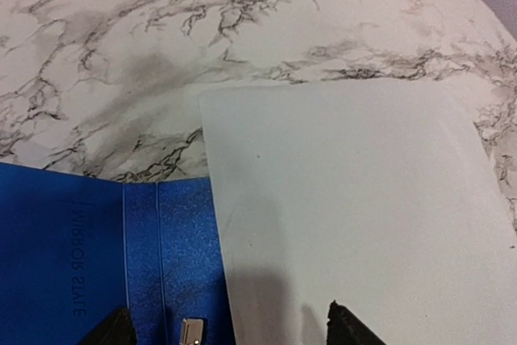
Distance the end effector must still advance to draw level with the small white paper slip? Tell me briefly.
0.09 metres more.
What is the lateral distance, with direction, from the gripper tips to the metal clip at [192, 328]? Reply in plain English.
Roughly 0.02 metres to the left for the metal clip at [192, 328].
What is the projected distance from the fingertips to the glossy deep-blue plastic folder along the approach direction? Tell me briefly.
Close to 0.04 metres.
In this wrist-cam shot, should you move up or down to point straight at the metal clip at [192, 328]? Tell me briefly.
Down, toward the metal clip at [192, 328].
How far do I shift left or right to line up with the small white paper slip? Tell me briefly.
0.08 metres to the right or so.
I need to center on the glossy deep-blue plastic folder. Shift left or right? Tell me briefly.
Should be left.
